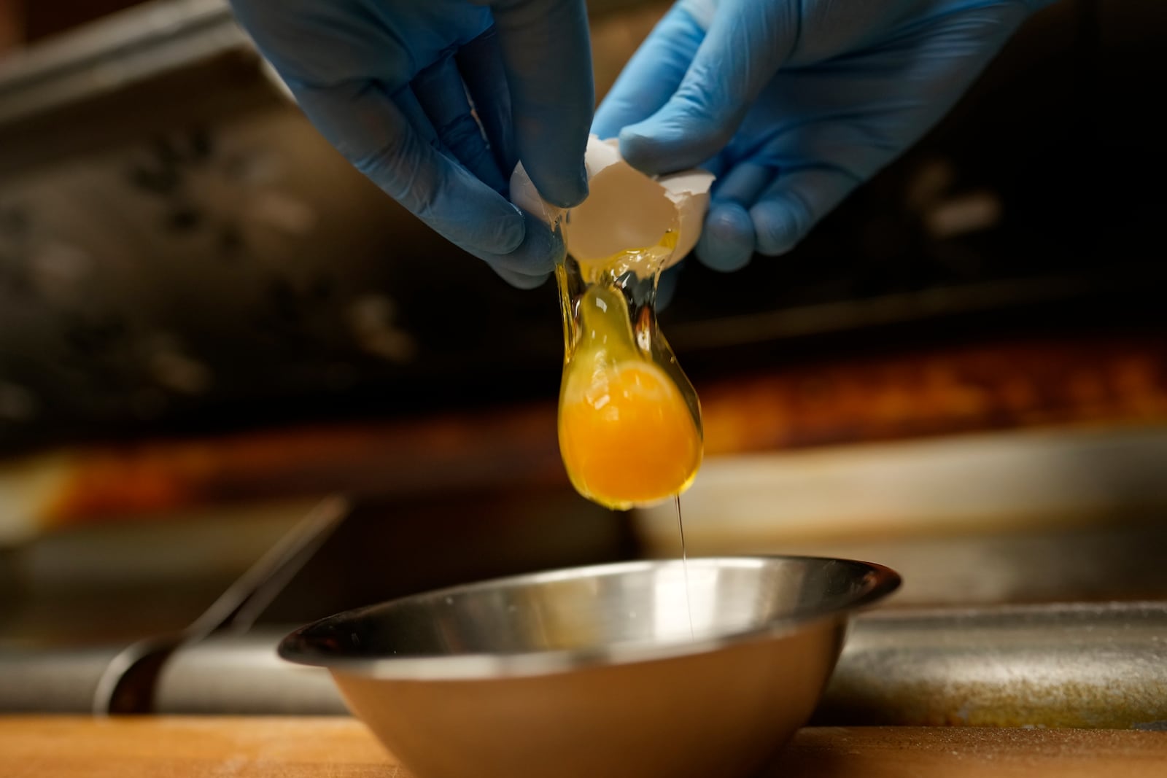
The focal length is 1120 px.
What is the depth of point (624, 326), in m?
0.37
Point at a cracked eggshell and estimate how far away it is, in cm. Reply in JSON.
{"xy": [622, 205], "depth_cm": 36.9}
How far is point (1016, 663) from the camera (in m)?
0.36
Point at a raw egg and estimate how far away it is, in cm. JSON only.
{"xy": [623, 332], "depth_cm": 36.9}
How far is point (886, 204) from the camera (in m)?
0.54
